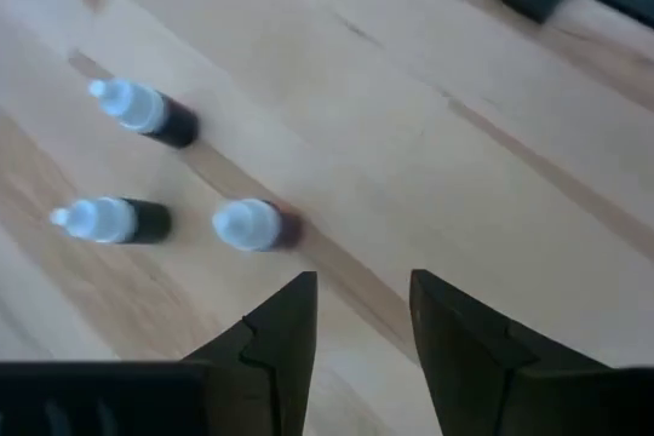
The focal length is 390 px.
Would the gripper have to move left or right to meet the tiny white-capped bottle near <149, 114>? The tiny white-capped bottle near <149, 114>? left.
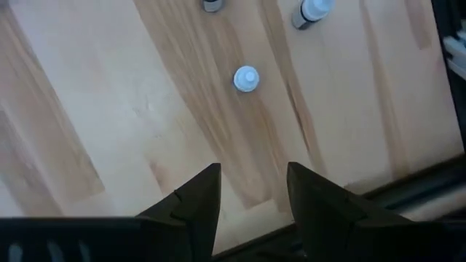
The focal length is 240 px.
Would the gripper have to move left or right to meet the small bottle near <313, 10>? The small bottle near <313, 10>? right.
